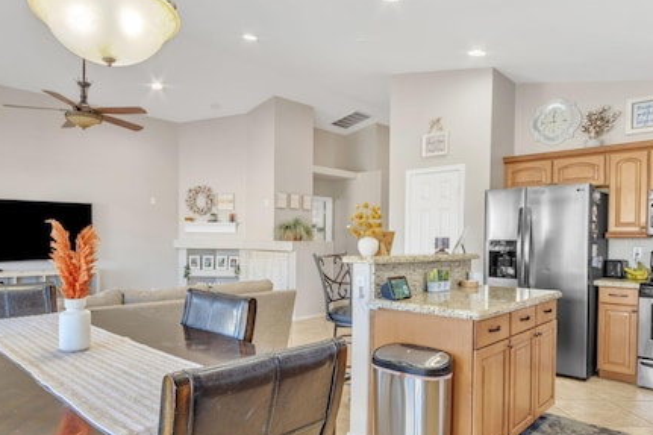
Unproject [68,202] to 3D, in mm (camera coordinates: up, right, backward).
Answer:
(225, -3839, -6325)

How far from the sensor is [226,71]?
614 cm

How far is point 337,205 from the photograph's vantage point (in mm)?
9066

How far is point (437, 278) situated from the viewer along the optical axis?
119 inches

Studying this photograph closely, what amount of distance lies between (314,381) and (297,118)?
21.7 ft

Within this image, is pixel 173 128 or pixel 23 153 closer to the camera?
pixel 23 153

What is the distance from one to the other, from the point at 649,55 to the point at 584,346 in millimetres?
2548

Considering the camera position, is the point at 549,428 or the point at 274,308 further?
the point at 274,308

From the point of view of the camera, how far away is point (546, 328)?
3.08 meters

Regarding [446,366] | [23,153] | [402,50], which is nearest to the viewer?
[446,366]

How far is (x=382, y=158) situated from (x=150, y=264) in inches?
186

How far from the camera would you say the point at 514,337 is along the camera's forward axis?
2.66m

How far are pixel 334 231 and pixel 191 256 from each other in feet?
9.61

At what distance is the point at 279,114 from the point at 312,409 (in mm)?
6367

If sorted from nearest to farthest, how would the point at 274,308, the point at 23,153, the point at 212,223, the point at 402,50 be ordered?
the point at 274,308 < the point at 402,50 < the point at 23,153 < the point at 212,223

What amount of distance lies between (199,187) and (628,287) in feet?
19.8

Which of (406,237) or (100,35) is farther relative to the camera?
(406,237)

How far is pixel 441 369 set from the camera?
219 centimetres

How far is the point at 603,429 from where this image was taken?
3.09m

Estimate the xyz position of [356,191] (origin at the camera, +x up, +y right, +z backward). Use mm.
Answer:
(481, 550, -8838)

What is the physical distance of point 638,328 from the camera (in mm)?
4044

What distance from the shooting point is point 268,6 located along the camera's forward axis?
13.4ft

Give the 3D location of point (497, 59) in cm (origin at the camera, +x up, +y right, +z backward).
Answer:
(153, 165, -469)
